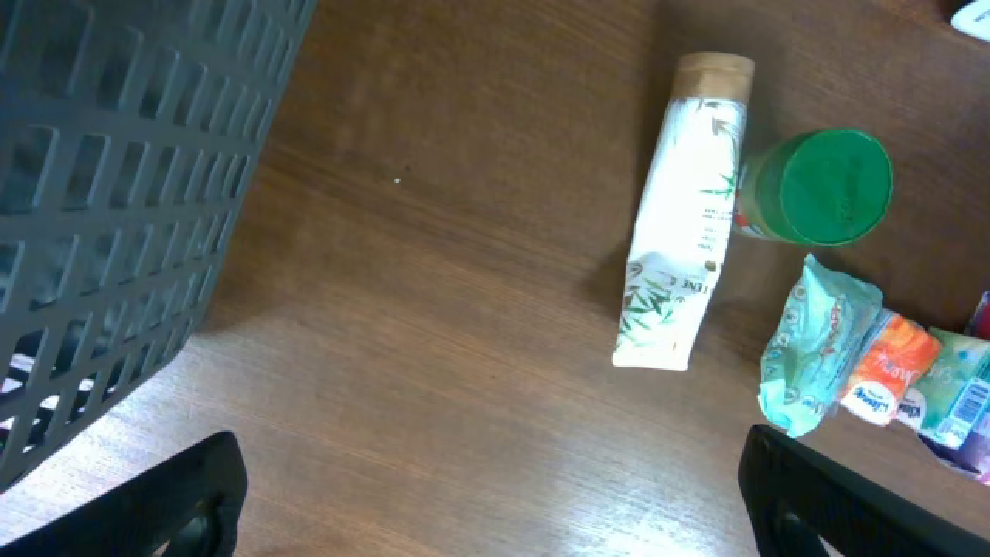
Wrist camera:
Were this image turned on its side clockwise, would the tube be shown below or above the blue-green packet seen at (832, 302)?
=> Above.
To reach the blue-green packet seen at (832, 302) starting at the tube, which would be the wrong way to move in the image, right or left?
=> Left.
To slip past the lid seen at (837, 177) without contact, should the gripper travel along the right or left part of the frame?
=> Left.
